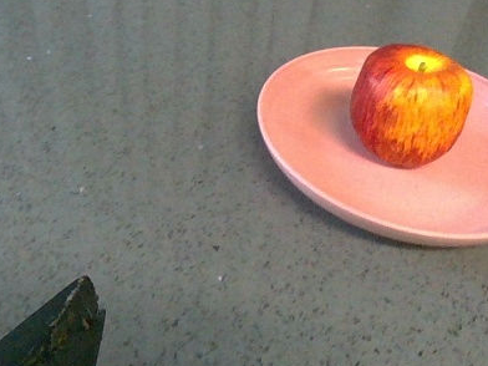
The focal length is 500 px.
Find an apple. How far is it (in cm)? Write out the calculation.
Pixel: (411, 91)
Endpoints: (386, 162), (431, 49)
Size in the image = √((431 - 386)² + (162 - 49)²) = 122 px
Actual size ≈ 7.4 cm
Depth = focal length · actual size / size in the image = 500 · 7.4 / 122 = 30.3 cm
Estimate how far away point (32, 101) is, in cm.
35.2
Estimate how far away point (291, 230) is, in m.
0.278
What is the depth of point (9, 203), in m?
0.276
